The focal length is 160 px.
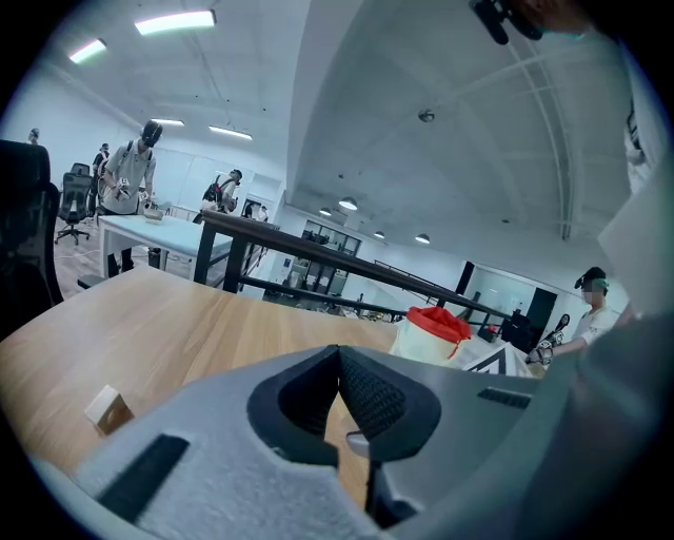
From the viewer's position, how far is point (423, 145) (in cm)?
229.1

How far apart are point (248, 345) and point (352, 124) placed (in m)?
3.62

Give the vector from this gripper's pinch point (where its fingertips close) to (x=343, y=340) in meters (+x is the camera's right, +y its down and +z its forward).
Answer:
(0.014, 0.194, 0.412)

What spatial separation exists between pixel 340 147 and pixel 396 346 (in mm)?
4092

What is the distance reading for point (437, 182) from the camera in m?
3.14

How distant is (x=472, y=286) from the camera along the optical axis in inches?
182.35

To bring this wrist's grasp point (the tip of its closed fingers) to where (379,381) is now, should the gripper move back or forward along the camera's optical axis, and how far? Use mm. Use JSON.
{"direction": "back", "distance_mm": 48}

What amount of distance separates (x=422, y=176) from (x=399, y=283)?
11.747 ft

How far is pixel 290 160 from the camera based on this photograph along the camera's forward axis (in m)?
2.43

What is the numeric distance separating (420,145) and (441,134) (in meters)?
0.47

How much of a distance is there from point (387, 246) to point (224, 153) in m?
7.27

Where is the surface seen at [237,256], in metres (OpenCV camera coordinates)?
(-0.428, -0.050, 0.617)

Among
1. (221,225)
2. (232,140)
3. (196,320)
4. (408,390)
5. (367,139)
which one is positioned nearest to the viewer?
(408,390)

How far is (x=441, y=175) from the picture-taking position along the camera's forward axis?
2.85m

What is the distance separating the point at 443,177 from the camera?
2873mm

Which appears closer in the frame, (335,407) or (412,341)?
(335,407)

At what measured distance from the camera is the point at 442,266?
5.39m

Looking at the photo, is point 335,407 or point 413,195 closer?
point 335,407

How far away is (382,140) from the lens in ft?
8.51

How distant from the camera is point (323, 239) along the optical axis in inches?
283.11

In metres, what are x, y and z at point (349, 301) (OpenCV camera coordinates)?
(0.064, 0.178, 0.855)

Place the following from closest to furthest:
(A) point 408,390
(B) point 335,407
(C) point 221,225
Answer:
(A) point 408,390
(B) point 335,407
(C) point 221,225

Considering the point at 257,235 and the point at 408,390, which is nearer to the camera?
the point at 408,390

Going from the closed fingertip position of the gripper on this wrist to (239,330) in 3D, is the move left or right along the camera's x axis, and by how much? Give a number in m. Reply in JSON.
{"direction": "left", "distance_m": 0.267}

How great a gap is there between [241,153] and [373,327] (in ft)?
18.28

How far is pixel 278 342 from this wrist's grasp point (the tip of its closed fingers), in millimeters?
359

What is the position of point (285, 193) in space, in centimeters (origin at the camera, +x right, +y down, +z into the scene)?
(-174.4, -254.2, 497.4)
